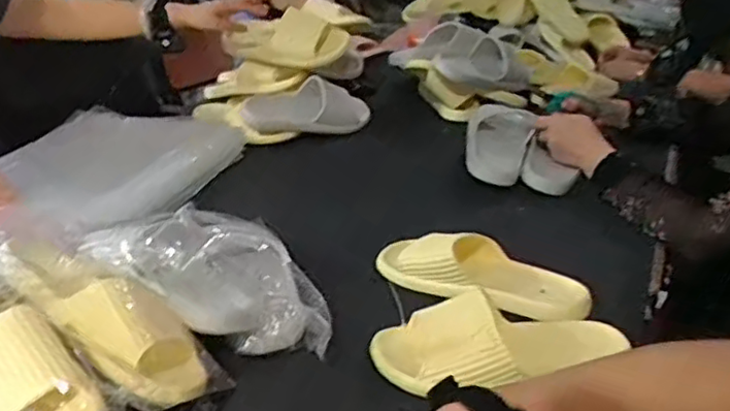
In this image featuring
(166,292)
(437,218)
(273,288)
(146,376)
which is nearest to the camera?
(146,376)

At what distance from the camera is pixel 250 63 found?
1.410 meters

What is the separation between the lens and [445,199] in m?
1.073

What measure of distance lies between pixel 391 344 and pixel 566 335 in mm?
186

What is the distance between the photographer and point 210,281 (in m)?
0.669

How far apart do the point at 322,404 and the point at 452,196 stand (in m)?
0.441

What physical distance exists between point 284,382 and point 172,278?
0.190 m

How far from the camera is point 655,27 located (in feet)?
6.989

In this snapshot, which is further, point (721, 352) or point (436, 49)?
point (436, 49)

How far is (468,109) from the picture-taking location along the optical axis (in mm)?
1363

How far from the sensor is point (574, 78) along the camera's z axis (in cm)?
147.5

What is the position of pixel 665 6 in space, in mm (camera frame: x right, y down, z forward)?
(1017, -672, 2245)

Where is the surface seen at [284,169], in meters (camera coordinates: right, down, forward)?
(-0.148, -0.065, 1.209)

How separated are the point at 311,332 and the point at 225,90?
892mm

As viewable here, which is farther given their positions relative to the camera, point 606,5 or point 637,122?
point 606,5

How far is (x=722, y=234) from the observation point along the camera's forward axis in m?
0.851

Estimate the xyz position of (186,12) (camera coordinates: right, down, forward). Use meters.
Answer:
(-0.350, -0.376, 1.298)

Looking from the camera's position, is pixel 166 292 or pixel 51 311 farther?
pixel 166 292

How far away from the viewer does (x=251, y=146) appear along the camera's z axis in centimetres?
123.5

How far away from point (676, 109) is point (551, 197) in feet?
1.220

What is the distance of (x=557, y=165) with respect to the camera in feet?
3.625

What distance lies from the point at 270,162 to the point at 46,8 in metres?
0.549

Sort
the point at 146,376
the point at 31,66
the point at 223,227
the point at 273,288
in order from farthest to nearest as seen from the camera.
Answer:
the point at 31,66, the point at 223,227, the point at 273,288, the point at 146,376
